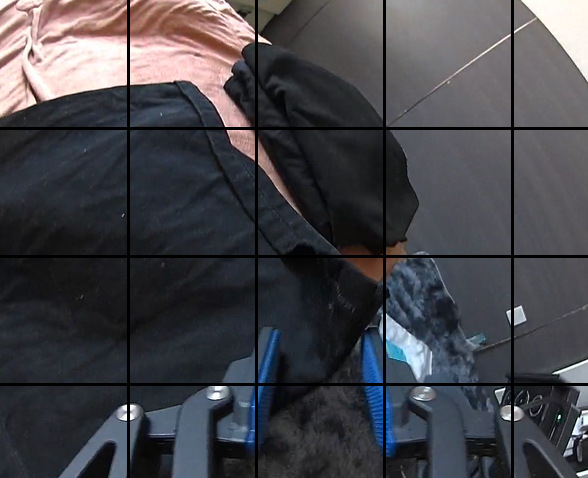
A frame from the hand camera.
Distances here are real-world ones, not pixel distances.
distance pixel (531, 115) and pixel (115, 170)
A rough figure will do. 125 cm.
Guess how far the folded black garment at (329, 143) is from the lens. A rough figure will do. 35 cm.
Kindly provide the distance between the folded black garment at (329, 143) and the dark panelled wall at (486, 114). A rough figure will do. 95 cm.
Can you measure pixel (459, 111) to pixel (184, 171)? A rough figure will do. 114 cm.
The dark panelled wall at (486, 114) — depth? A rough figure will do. 91 cm.
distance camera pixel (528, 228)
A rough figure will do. 93 cm.
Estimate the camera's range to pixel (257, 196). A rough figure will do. 20 cm.
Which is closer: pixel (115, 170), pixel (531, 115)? Pixel (115, 170).
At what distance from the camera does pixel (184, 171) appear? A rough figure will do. 20 cm.
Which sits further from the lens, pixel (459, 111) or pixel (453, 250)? Pixel (453, 250).
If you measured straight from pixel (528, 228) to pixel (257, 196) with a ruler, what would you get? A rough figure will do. 120 cm.
